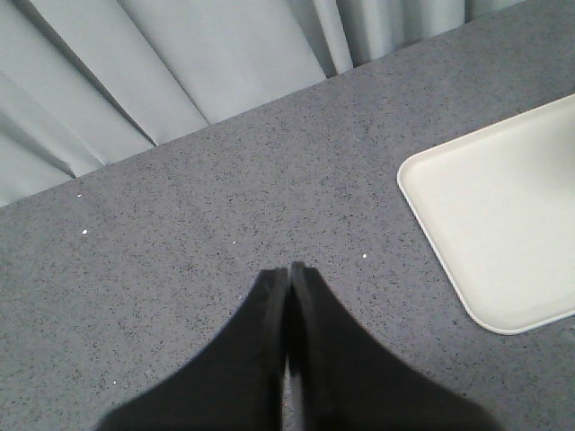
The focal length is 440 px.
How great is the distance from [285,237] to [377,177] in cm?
13.1

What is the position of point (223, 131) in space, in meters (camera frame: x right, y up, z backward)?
(-0.097, 0.095, -0.654)

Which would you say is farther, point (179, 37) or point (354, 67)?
point (354, 67)

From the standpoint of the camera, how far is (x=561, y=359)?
0.360 meters

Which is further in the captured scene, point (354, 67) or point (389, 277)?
point (354, 67)

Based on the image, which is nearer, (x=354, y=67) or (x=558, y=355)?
(x=558, y=355)

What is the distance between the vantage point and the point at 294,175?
1.849 ft

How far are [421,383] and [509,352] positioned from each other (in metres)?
0.367

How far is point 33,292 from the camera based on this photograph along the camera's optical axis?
1.898 ft

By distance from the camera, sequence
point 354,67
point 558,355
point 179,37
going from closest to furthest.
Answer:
1. point 558,355
2. point 179,37
3. point 354,67

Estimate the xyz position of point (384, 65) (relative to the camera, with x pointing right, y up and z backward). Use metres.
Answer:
(0.137, 0.186, -0.634)

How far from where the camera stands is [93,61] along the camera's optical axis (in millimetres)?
543

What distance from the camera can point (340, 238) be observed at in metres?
0.489

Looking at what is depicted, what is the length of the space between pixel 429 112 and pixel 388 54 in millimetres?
141

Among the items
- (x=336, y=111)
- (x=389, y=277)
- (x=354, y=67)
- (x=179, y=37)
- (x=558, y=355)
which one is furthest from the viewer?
(x=354, y=67)

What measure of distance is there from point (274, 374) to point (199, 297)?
0.439 m

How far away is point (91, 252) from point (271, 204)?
254 millimetres

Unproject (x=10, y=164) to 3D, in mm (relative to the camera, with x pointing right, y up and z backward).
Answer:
(-405, 45, -648)

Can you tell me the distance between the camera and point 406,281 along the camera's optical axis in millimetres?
438

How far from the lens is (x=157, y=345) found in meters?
0.478

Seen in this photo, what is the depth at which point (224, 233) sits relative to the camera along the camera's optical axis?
0.543 m

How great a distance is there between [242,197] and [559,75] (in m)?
0.411

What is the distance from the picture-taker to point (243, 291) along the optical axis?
48.6cm
